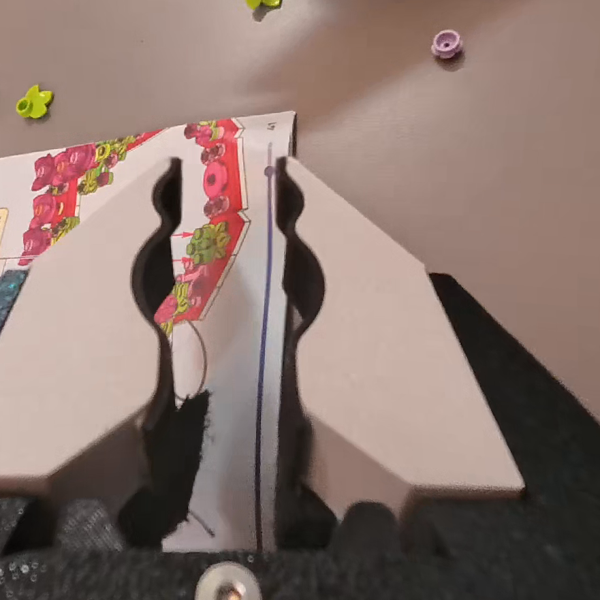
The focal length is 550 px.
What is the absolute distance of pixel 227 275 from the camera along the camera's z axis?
6.16 inches

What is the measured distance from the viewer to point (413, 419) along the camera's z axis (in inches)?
3.00

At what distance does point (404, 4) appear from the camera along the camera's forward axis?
0.157 m

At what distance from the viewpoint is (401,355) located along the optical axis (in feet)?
0.277

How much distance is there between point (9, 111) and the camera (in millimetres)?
199

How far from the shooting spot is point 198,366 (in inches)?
6.00
